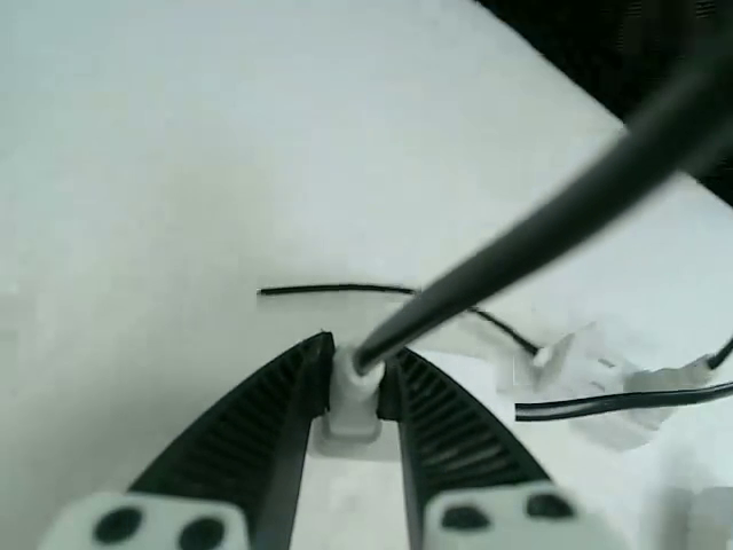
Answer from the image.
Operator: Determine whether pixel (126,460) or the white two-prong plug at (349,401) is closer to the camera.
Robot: white two-prong plug at (349,401)
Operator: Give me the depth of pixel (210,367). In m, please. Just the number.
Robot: 0.213
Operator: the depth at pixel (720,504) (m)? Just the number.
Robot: 0.207
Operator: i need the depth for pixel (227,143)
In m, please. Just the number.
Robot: 0.269
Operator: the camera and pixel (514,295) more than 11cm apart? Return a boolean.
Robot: true
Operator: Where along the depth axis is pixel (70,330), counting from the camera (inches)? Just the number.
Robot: 8.2
